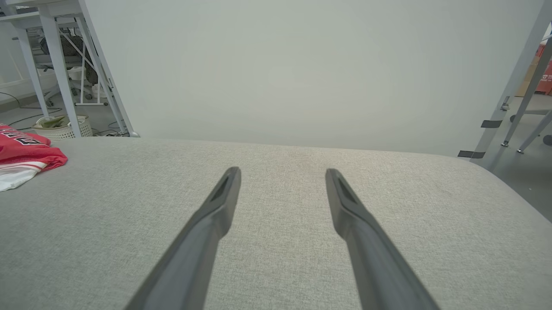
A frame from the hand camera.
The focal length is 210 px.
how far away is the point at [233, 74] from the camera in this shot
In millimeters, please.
633 millimeters.
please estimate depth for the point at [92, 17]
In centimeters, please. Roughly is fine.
64 centimeters.
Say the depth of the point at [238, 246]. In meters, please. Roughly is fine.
0.25 meters.
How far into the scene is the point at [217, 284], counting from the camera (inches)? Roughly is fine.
8 inches.
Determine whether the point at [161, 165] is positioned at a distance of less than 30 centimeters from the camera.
Nope.
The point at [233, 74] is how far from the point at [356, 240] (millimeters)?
640 millimeters.
